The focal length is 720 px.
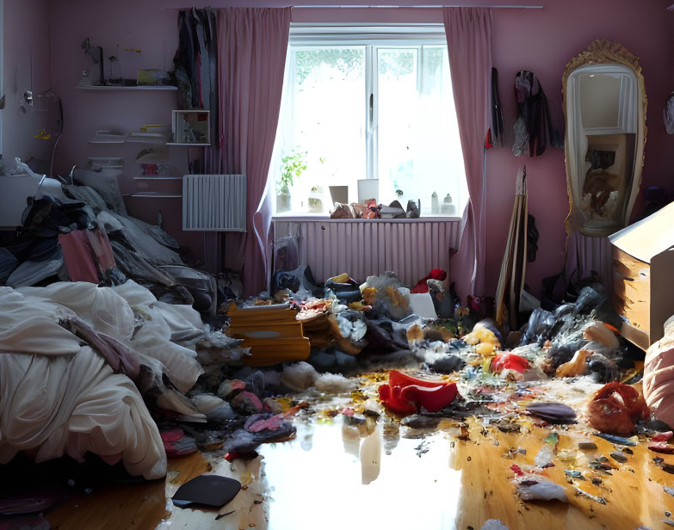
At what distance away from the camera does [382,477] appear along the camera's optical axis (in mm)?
2919

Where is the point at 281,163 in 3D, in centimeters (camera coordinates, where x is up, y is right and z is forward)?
(83, -45, 581)

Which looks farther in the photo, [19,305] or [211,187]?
[211,187]

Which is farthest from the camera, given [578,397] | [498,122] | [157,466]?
[498,122]

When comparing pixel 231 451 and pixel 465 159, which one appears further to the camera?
pixel 465 159

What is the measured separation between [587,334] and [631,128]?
1.86 m

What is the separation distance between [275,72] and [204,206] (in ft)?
3.86

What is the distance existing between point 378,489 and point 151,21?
4228mm

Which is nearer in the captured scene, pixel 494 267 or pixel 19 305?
pixel 19 305

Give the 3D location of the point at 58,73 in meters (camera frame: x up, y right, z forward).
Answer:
(1.51, -2.18, 5.60)

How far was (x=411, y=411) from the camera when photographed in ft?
12.0

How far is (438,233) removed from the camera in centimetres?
570

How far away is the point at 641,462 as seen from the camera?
3.06 m

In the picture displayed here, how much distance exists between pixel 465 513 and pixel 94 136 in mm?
4269

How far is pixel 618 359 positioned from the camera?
4327 millimetres

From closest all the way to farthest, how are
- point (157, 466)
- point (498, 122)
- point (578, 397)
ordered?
point (157, 466), point (578, 397), point (498, 122)

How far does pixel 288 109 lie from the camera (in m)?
5.77

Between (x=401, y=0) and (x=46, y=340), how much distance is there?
3930 mm

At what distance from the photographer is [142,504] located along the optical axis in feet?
8.83

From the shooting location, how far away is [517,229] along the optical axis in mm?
5328

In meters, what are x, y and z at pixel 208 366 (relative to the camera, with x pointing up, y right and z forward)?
(-0.54, -0.68, 3.88)

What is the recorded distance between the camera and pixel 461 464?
3.04 meters

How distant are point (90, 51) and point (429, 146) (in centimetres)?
278
